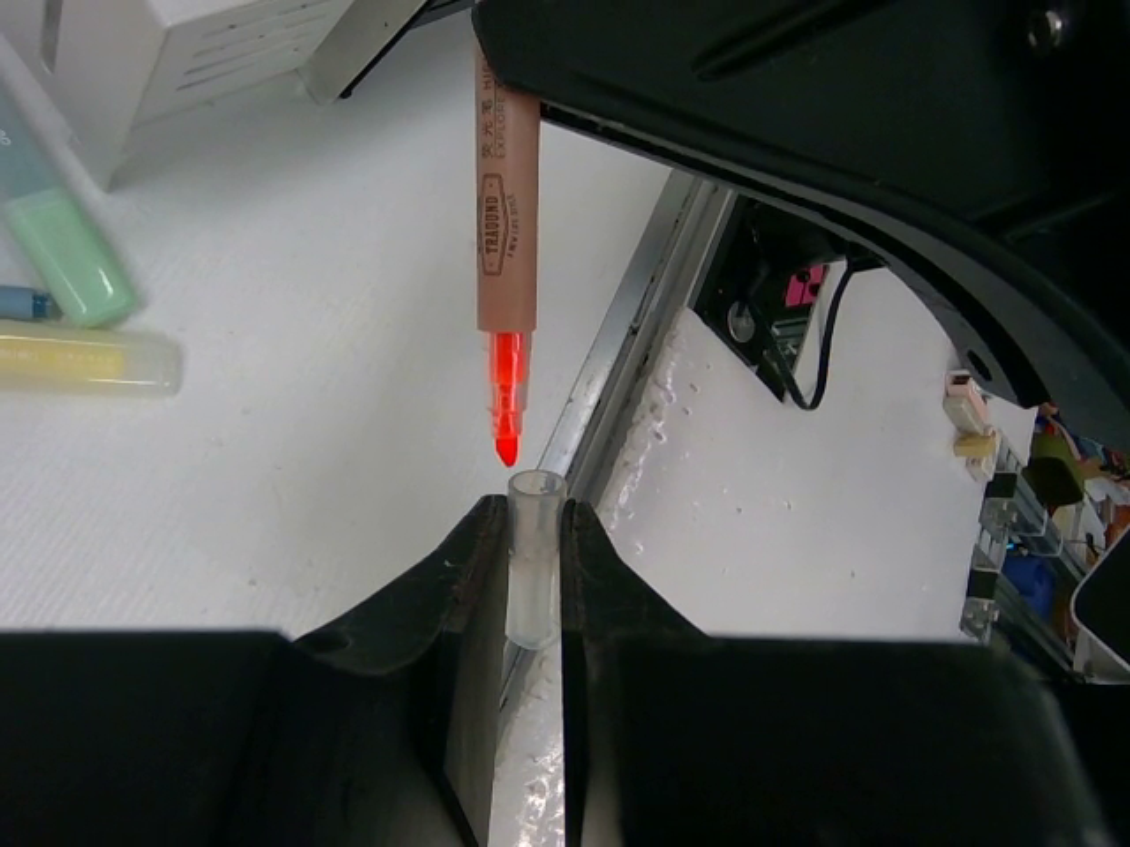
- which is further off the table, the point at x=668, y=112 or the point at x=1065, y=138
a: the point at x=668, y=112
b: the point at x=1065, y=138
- b
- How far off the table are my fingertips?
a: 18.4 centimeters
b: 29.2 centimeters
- a
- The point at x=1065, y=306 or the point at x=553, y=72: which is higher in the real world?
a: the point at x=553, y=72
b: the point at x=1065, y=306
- b
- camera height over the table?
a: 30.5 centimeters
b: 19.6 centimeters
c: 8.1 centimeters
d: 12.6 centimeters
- a
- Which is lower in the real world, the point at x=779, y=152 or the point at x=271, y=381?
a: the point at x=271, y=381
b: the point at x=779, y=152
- a
